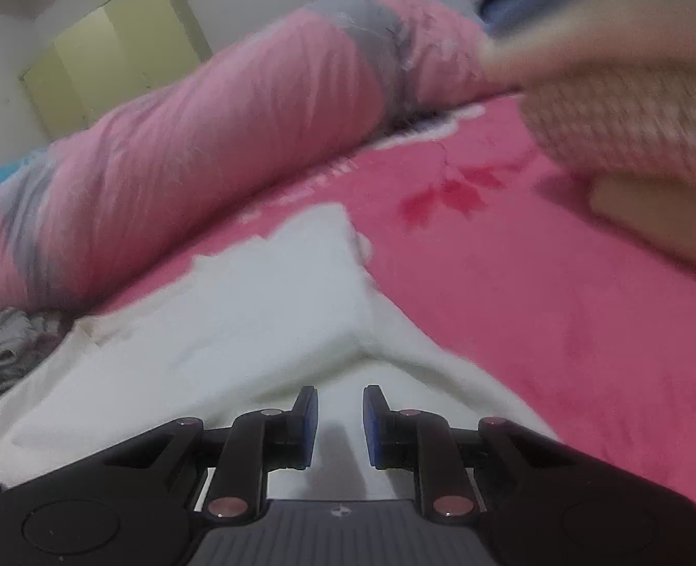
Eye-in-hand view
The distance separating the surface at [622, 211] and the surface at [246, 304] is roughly twenty-seven centimetres.
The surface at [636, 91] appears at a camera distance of thirteen centimetres.
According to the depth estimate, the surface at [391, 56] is fifty-three centimetres from the camera.
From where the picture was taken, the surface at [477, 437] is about eight centimetres away.
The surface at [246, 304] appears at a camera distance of twenty-eight centimetres.
